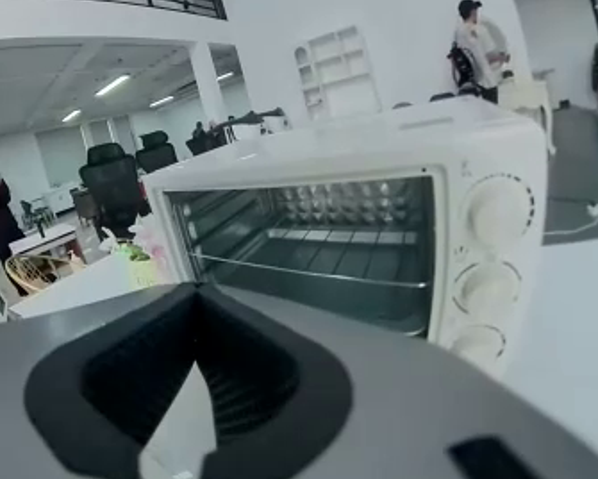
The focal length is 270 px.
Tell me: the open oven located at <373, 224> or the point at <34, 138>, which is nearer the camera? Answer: The open oven located at <373, 224>.
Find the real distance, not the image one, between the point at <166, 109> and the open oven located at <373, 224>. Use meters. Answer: 7.681 m.
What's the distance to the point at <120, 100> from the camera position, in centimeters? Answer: 473.0 cm.
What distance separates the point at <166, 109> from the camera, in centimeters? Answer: 625.1 cm.
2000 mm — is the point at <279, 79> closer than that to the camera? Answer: No.
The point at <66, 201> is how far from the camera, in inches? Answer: 211.6 in.
